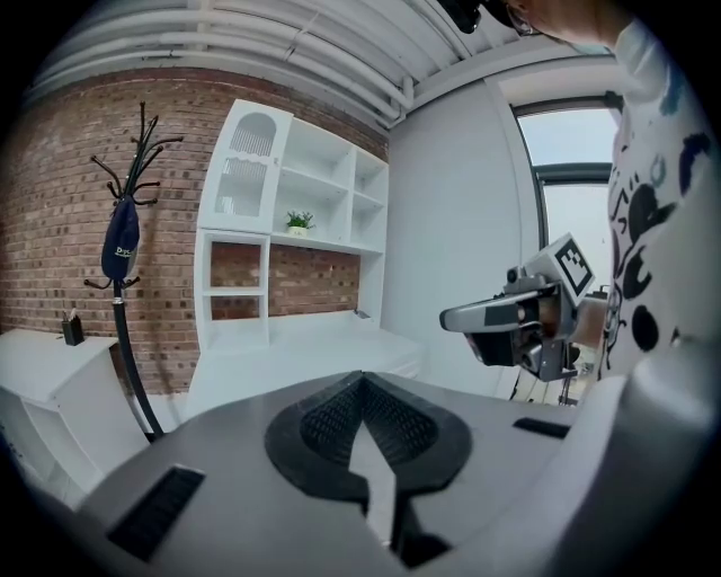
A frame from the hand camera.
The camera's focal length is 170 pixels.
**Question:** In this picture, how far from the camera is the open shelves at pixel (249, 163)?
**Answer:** 55.9 cm.

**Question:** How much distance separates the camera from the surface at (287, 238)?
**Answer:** 75.5 cm.

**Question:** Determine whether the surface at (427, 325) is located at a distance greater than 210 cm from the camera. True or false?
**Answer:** False.

